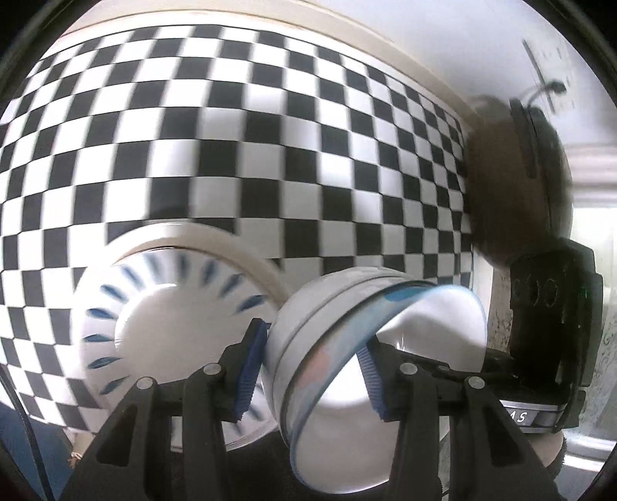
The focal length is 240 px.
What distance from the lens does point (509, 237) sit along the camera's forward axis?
0.301m

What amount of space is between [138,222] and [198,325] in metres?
0.109

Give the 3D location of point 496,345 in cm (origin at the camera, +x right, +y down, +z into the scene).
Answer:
(58.0, 26.3, 53.0)

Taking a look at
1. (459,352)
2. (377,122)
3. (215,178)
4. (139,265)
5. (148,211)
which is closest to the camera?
(459,352)

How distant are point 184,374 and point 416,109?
0.496 m

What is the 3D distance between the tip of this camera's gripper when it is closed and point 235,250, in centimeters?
8.2

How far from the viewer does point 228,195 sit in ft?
0.673

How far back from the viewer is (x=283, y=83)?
218 mm

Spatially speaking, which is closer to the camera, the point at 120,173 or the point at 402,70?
the point at 120,173

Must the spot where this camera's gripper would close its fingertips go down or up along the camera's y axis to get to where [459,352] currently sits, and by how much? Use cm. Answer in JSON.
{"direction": "down", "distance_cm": 2.5}

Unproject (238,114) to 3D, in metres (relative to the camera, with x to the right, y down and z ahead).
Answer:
(-0.074, -0.151, 0.201)

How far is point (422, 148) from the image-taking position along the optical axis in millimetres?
319

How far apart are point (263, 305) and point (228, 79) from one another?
0.242m

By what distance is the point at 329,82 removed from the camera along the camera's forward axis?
0.243 m

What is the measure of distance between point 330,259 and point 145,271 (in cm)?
18.3

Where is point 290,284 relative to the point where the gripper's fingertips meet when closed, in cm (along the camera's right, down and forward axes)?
(-2.0, -1.1, 10.6)

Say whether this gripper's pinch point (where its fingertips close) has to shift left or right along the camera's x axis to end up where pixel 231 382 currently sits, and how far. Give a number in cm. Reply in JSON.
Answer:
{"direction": "left", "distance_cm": 2.8}

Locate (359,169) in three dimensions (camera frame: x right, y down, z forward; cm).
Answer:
(5.9, -11.0, 26.6)

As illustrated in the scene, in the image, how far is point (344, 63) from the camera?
0.252 m

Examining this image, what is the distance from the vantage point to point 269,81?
21.0 centimetres

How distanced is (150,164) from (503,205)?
1.634 ft

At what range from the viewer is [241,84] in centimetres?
19.8

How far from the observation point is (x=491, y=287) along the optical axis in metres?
0.466

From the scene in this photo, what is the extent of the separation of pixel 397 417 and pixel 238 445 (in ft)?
0.606

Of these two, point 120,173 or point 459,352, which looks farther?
point 120,173

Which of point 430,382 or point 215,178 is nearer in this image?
point 430,382

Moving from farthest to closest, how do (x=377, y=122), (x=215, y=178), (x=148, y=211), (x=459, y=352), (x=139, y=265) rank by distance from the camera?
(x=377, y=122), (x=215, y=178), (x=148, y=211), (x=139, y=265), (x=459, y=352)
